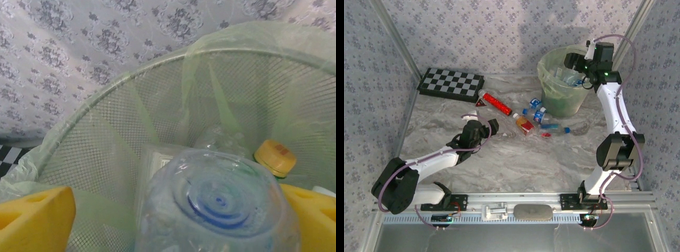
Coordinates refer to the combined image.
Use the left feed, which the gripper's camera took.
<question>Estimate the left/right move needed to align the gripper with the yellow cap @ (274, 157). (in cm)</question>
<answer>right: 8.7</answer>
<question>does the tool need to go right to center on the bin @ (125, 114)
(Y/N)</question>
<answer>N</answer>
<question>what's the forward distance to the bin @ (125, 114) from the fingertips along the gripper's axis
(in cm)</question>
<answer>13.6</answer>
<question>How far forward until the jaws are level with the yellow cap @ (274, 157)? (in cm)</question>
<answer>8.6</answer>
